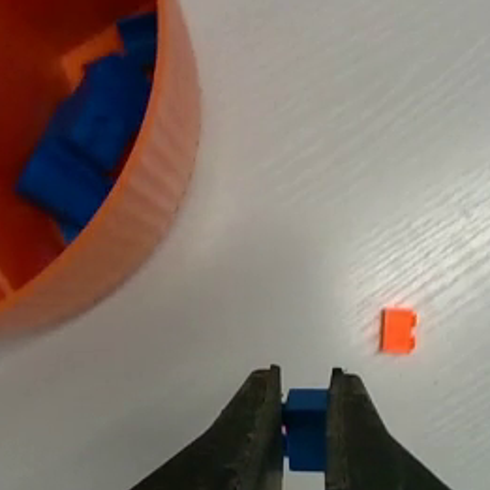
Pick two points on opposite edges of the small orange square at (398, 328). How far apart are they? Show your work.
Real span ≈ 1.7 cm
Edge pixels: (398, 306), (398, 353)
Apparent span = 353 − 306 = 47 px
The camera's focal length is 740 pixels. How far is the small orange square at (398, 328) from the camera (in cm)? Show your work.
Depth = focal length × real span / apparent span = 740 × 1.7 / 47 = 26.8 cm
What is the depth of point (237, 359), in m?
0.26
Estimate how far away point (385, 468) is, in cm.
9.3
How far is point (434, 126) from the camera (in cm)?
26.7
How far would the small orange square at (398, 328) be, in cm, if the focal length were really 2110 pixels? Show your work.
Depth = focal length × real span / apparent span = 2110 × 1.7 / 47 = 76.3 cm
